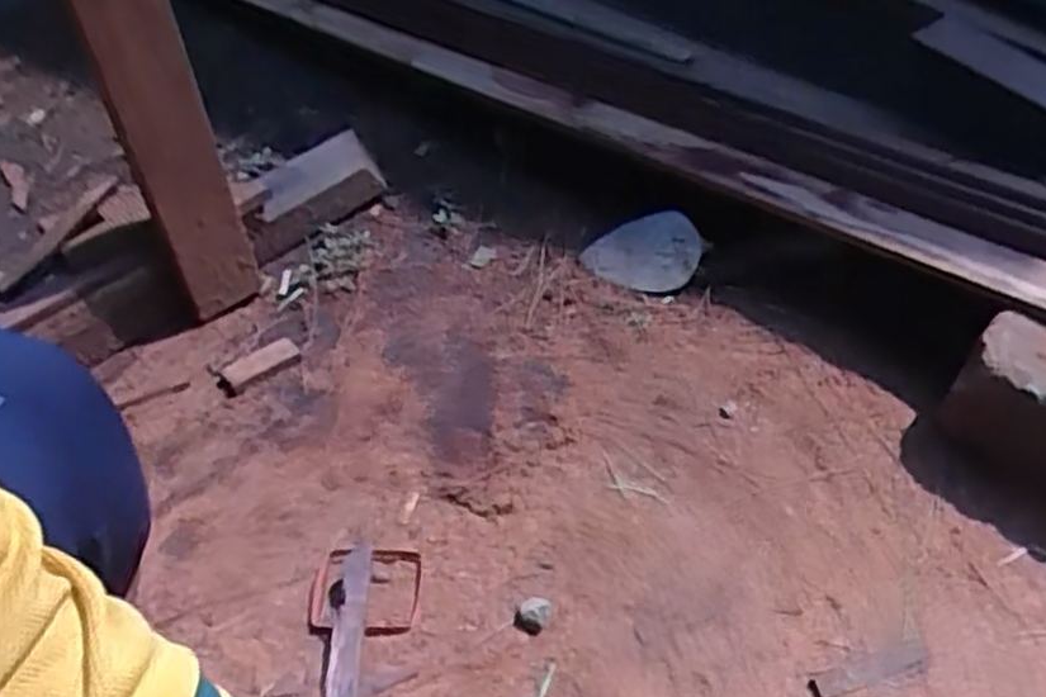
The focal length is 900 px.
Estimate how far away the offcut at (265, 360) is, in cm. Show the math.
Opposite edges: (224, 379), (296, 344)
Physical size: about 6.9 cm
Size in the image = sqrt((296 - 224)^2 + (379 - 344)^2) = 80 px
Depth = focal length * physical size / size in the image = 900 * 6.9 / 80 = 77.6 cm
